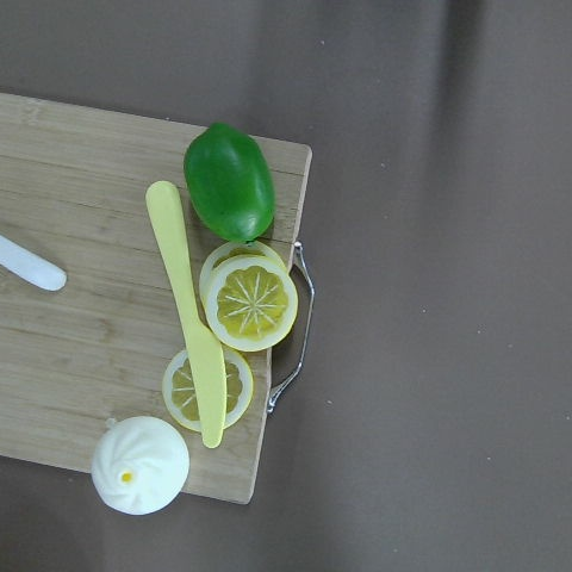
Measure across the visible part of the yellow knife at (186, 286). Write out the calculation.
True span ≈ 16.8 cm
Edge pixels: (161, 182), (222, 435)
Span in pixels = √((222 - 161)² + (435 - 182)²) = 260 px
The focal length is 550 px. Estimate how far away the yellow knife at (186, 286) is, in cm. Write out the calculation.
Distance = focal length × true span / span in pixels = 550 × 16.8 / 260 = 35.5 cm
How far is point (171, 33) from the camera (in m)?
0.377
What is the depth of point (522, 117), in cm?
37.0
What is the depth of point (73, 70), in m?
0.379
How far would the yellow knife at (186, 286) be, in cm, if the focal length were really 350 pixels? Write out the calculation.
Distance = focal length × true span / span in pixels = 350 × 16.8 / 260 = 22.6 cm
